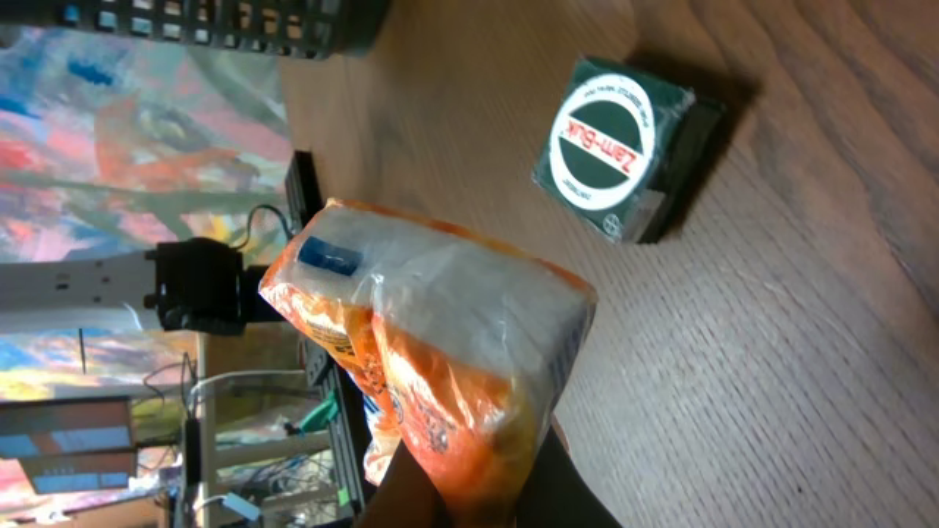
For the green box, the width is 65 millimetres.
The z-distance from the camera to the green box is 187 millimetres.
